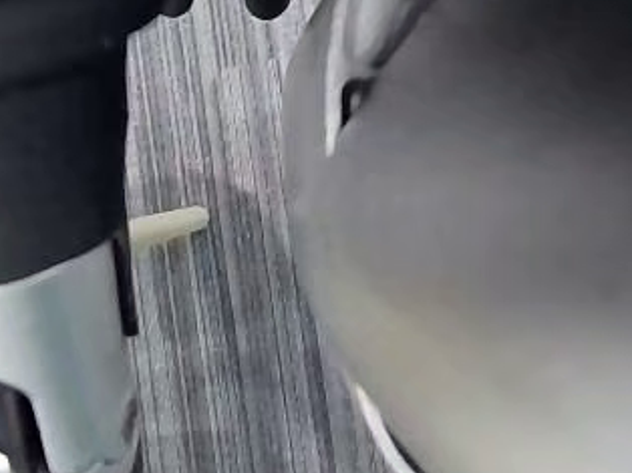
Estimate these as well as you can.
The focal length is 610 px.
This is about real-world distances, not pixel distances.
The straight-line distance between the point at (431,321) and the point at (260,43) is 553mm.
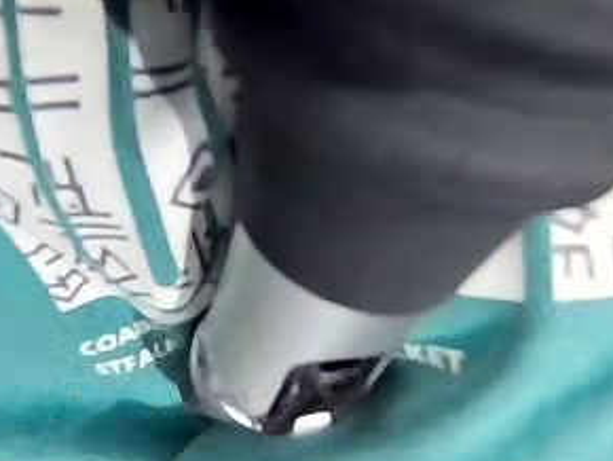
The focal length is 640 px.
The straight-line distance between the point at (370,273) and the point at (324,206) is 11mm.
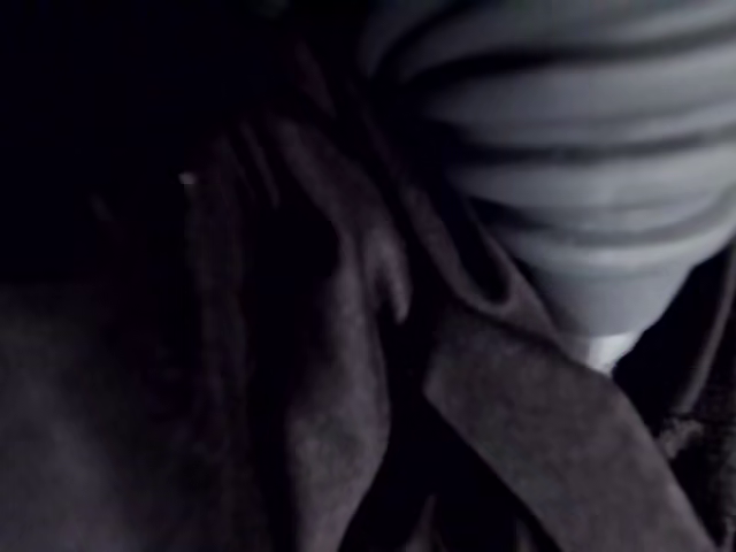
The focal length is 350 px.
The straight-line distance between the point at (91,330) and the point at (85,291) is 7mm.
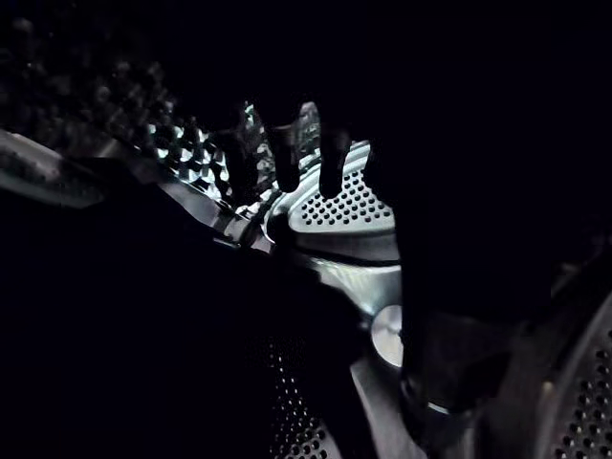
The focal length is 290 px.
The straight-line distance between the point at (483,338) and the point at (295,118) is 71mm.
